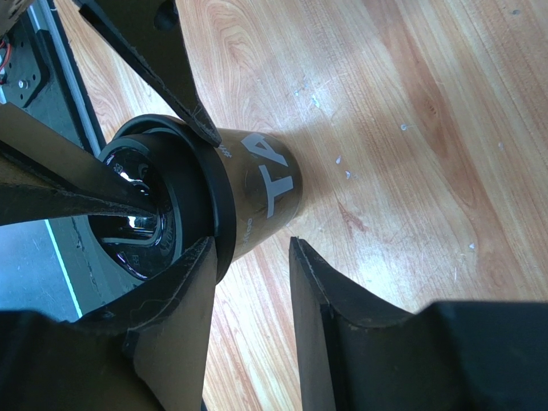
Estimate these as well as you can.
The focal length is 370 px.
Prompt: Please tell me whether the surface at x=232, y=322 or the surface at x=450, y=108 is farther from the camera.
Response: The surface at x=232, y=322.

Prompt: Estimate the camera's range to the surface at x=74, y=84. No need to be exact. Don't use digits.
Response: Thirty-six centimetres.

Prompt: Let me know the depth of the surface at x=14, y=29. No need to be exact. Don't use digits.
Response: Thirty-nine centimetres.

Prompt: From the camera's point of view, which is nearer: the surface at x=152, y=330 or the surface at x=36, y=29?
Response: The surface at x=152, y=330.

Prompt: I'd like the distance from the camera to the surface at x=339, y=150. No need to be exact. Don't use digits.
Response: Twenty-two centimetres.

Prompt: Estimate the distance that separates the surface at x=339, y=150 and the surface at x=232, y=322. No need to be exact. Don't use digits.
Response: Sixteen centimetres.

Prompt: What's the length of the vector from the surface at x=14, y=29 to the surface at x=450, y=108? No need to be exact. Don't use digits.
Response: Forty-five centimetres.

